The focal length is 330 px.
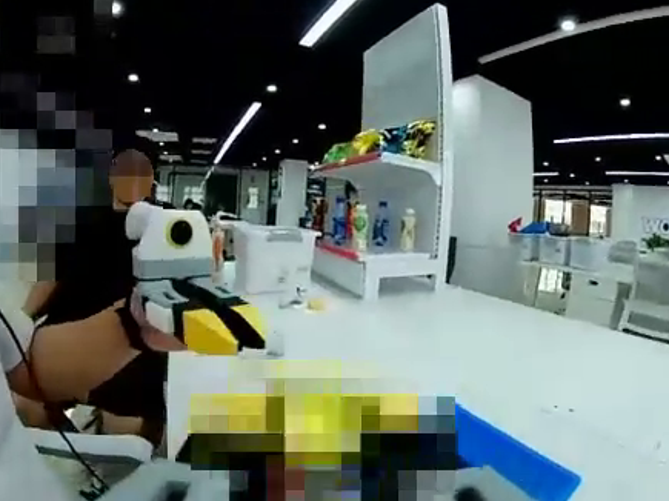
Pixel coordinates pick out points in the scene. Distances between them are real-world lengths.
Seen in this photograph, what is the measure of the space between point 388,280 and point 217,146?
4.830 meters

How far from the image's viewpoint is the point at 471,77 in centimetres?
260.1

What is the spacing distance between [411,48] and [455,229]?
188.0 centimetres

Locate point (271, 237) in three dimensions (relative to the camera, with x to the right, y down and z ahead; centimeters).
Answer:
(-22.2, -4.6, 113.2)

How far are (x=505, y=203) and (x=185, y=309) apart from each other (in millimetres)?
3201

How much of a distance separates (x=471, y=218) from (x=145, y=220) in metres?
2.832

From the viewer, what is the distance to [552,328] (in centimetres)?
83.1

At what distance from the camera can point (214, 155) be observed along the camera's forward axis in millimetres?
5315

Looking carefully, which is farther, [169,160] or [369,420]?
[169,160]

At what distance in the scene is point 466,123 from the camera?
2.695m

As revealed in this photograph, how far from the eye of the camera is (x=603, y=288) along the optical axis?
1.666m

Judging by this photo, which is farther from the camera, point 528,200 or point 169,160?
point 169,160

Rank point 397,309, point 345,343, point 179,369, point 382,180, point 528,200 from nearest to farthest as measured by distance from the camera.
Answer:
1. point 179,369
2. point 345,343
3. point 397,309
4. point 382,180
5. point 528,200

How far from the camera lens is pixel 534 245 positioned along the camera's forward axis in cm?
231.4

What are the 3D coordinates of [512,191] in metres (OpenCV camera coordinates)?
(1.806, -0.579, 2.893)

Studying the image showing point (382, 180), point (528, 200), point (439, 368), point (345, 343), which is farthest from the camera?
point (528, 200)

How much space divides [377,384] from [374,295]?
595mm

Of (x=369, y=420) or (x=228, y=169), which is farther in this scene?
(x=228, y=169)

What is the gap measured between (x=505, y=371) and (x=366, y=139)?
1051 mm

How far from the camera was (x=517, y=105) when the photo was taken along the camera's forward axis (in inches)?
113.48

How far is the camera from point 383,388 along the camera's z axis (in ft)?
1.838

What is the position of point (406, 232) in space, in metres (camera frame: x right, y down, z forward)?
(0.295, -0.071, 1.301)

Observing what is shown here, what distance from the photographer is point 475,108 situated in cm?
259.6
